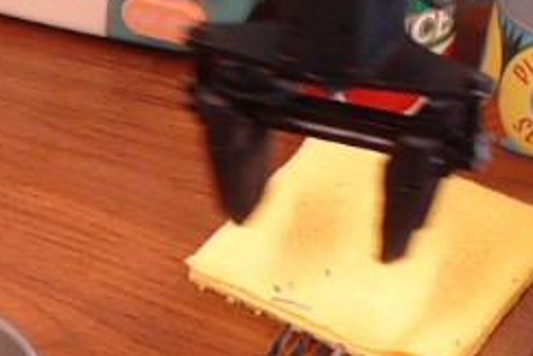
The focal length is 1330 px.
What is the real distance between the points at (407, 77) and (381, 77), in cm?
0.8
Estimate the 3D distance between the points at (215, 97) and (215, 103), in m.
0.002
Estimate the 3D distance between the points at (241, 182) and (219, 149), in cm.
1.7
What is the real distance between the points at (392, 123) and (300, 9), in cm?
4.7
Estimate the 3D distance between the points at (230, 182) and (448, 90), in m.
0.084
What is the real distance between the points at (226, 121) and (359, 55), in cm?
5.3
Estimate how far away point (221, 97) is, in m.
0.437
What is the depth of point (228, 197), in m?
0.460
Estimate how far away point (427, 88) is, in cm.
40.2
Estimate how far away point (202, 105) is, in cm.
44.2
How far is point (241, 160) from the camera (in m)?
0.454
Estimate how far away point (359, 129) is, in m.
0.426
